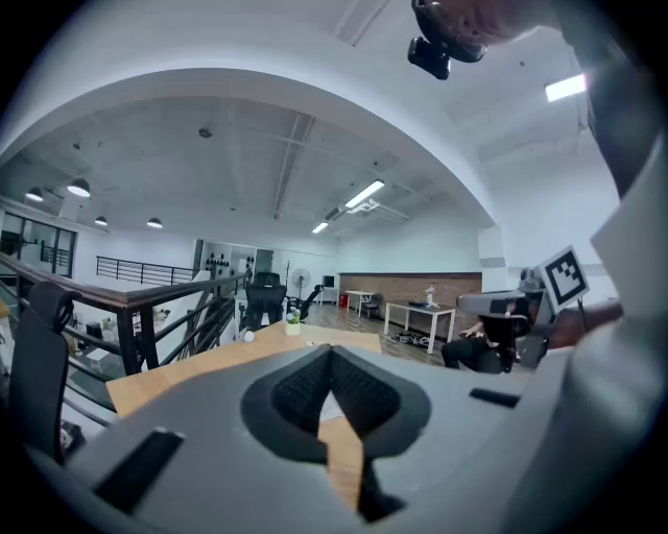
nearer of point [308, 231] and point [440, 276]: point [440, 276]
nearer of point [443, 248] and point [470, 239]: point [470, 239]
nearer of point [270, 201] and point [428, 273]: point [428, 273]
3D dist point [428, 273] to point [440, 276] (feet): 1.0
point [254, 227] observed depth (feet): 16.3
distance point [254, 227] to point [270, 201] (feet): 3.6
